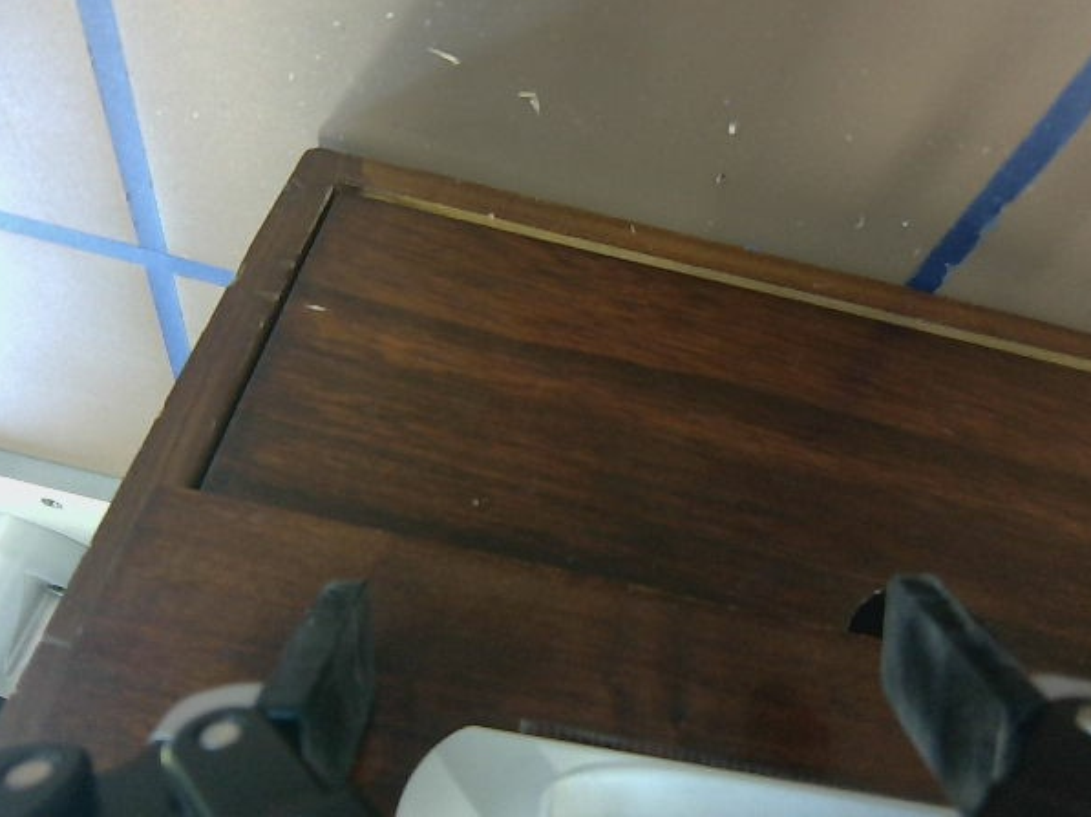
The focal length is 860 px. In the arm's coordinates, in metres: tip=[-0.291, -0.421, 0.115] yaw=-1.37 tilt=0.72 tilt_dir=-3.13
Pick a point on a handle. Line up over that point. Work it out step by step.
Handle: pixel (569, 783)
Where the gripper would land: (681, 165)
Gap right in the picture ~ -0.006 m
Gap up in the picture ~ -0.007 m
Picture right, in the arm's axes = (cos(yaw), sin(yaw)) = (cos(-1.37), sin(-1.37)) = (0.199, -0.980)
Picture up, in the arm's axes = (-sin(yaw), cos(yaw)) = (0.980, 0.199)
Move = gap right * picture right + gap up * picture up = -0.006 * (0.199, -0.980) + (-0.007) * (0.980, 0.199) = (-0.008, 0.004) m
Target = tip + move = (-0.291, -0.421) + (-0.008, 0.004) = (-0.299, -0.417) m
Distance to move = sqrt((-0.008)**2 + 0.004**2) = 0.009 m
Lined up before moving (within 0.02 m)? 0.009 < 0.02, so yes
